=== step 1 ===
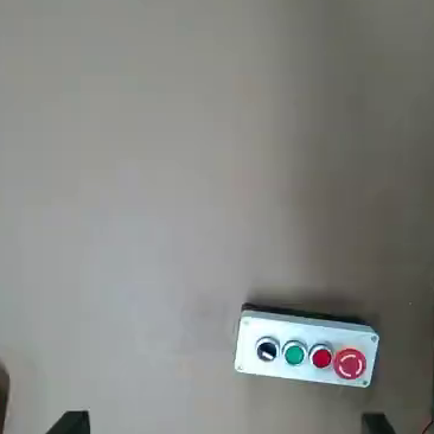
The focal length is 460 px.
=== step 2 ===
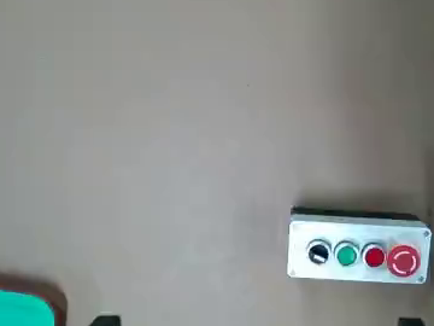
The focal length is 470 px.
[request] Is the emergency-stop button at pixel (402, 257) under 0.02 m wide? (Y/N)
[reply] N
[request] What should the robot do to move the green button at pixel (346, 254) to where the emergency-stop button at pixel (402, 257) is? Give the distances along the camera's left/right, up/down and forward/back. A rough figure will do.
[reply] right by 0.06 m / down by 0.00 m / back by 0.01 m
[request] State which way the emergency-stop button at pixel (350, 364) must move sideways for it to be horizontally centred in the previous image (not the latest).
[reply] left
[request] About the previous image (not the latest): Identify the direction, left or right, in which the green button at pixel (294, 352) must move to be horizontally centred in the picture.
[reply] left
